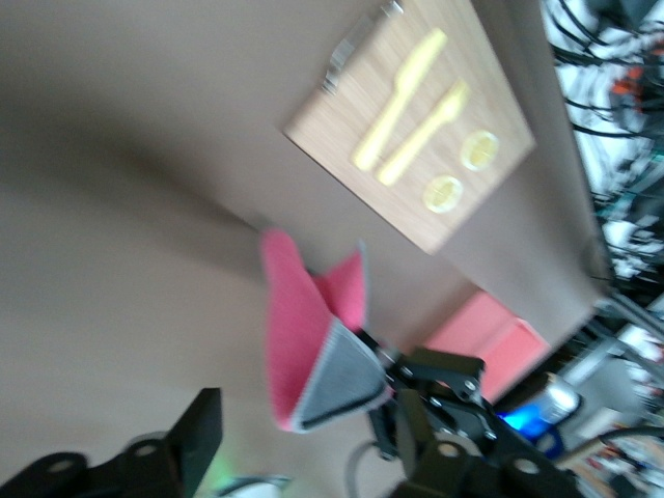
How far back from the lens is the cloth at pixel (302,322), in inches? 13.1 inches
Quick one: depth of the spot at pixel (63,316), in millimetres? 450 millimetres
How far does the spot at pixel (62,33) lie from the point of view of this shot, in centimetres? 31.0 centimetres
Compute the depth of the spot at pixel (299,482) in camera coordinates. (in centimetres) 100.4 centimetres
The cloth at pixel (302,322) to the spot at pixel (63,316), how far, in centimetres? 30.3 centimetres
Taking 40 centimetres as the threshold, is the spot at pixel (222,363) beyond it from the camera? yes
